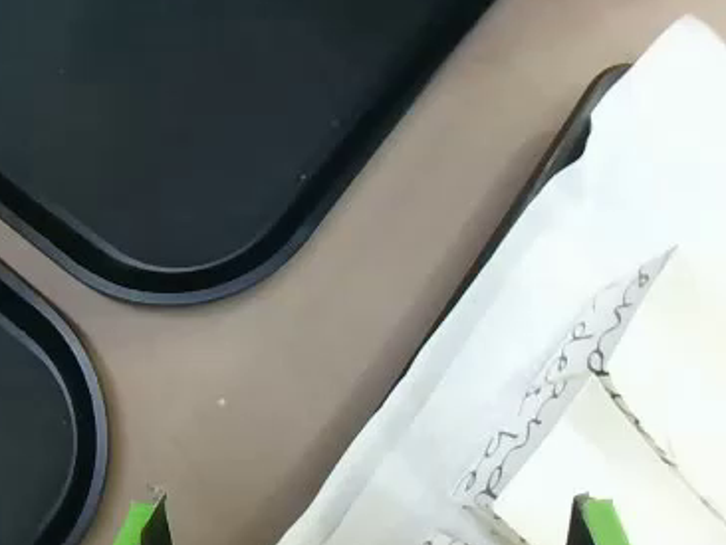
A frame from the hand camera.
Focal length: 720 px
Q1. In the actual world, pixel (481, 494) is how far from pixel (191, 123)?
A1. I'd say 5 in.

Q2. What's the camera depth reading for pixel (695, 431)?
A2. Approximately 7 in.

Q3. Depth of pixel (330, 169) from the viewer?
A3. Depth: 8 in.

